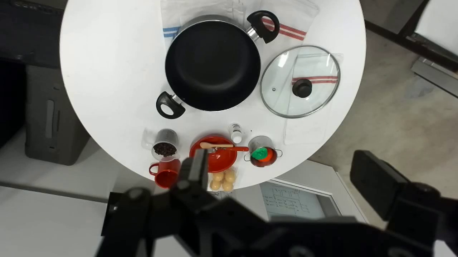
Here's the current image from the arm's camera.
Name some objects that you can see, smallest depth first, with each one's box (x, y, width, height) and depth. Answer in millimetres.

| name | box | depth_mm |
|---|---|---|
| white striped towel | [257, 0, 62, 70] | 708 |
| black cooking pot | [156, 11, 124, 108] | 765 |
| glass pot lid | [260, 46, 81, 72] | 807 |
| white salt shaker | [228, 123, 14, 20] | 885 |
| small metal pot | [244, 136, 39, 31] | 927 |
| red mug | [149, 159, 32, 29] | 938 |
| white striped towel | [283, 53, 61, 92] | 943 |
| red plate | [189, 135, 49, 38] | 971 |
| brown egg | [213, 172, 11, 9] | 1006 |
| brown egg | [224, 170, 11, 13] | 1012 |
| brown egg | [210, 180, 11, 11] | 1017 |
| brown egg | [222, 181, 11, 11] | 1023 |
| whiteboard | [0, 186, 106, 71] | 1097 |
| gray plastic case | [25, 66, 64, 99] | 1358 |
| whiteboard | [260, 182, 65, 38] | 1740 |

